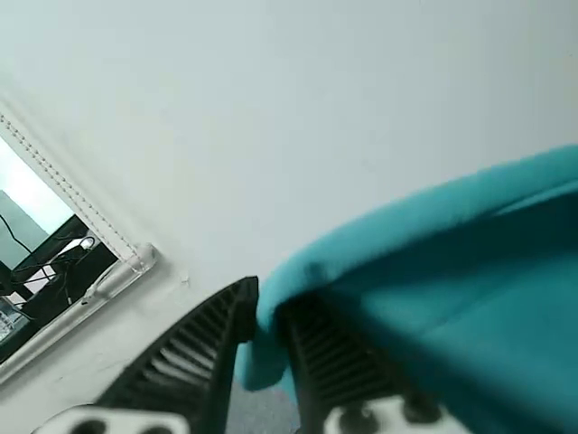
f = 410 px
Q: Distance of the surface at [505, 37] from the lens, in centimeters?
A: 52.9
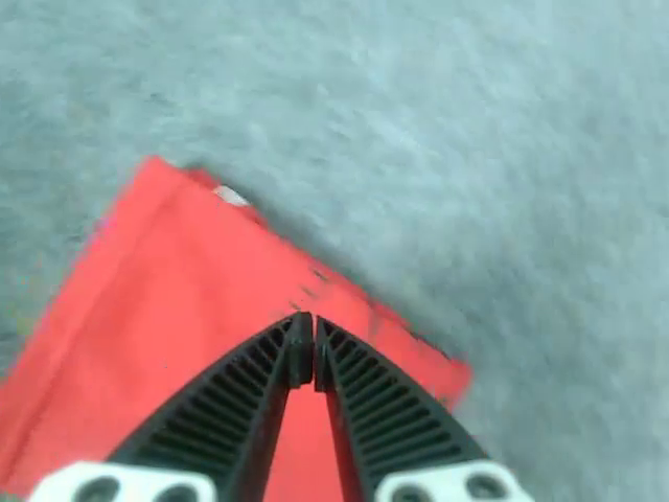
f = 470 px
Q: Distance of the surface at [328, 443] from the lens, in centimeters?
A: 21.5
